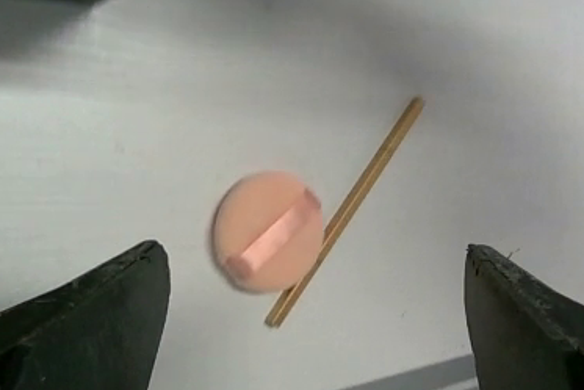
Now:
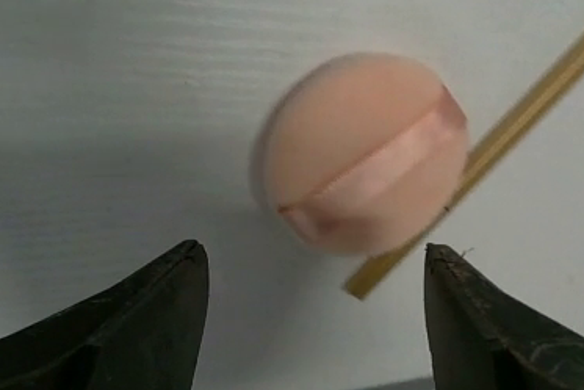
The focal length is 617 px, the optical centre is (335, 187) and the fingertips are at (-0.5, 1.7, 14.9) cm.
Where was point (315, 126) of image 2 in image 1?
[242, 210]
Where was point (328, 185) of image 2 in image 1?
[252, 244]
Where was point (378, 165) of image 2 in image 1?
[278, 230]
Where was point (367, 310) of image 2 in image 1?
[280, 339]
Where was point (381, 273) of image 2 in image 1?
[289, 306]
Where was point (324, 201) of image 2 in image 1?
[252, 253]
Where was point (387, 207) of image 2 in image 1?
[286, 257]
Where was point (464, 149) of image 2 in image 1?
[322, 223]
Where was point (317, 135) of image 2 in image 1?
[243, 215]
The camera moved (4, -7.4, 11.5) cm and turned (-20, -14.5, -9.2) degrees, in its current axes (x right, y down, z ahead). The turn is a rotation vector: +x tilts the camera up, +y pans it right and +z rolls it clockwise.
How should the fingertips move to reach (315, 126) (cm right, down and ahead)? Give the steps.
In image 1: (242, 210)
Lens distortion: small
Corrected for the turn = (242, 210) rotated by (20, 14.5, 9.2) degrees = (415, -15)
Parallax in y = -15 - 126 = -141 px
Pixels from centre = -15 - 187 = -202 px
Depth = (focal length * move down - pixels from centre * move ahead) / parallax = (617 * (-7.4) - (-202) * 11.5) / (-141) = (-4565.8 - (-2323)) / (-141) = -2242.8 / (-141) = 15.9 cm
Right of the camera = (x - centre x) * depth / focal length = (315 - 335) * 15.9 / 617 = -0.5 cm
Down from the camera = (y - centre y) * depth / focal length = (126 - 187) * 15.9 / 617 = -1.6 cm
From the fingertips = (right, down, depth) - fingertips = (-0.5, -1.6, 15.9) - (-0.5, 1.7, 14.9) = (0.0, -3.3, 1.0) cm
Between the fingers? no
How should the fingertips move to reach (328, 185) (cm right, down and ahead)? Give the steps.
In image 1: (252, 244)
Lens distortion: small
Corrected for the turn = (252, 244) rotated by (20, 14.5, 9.2) degrees = (419, 23)
Parallax in y = 23 - 185 = -162 px
Pixels from centre = 23 - 187 = -164 px
Depth = (focal length * move down - pixels from centre * move ahead) / parallax = (617 * (-7.4) - (-164) * 11.5) / (-162) = (-4565.8 - (-1886)) / (-162) = -2679.8 / (-162) = 16.5 cm
Right of the camera = (x - centre x) * depth / focal length = (328 - 335) * 16.5 / 617 = -0.2 cm
Down from the camera = (y - centre y) * depth / focal length = (185 - 187) * 16.5 / 617 = -0.1 cm
From the fingertips = (right, down, depth) - fingertips = (-0.2, -0.1, 16.5) - (-0.5, 1.7, 14.9) = (0.3, -1.8, 1.6) cm
Between the fingers? no
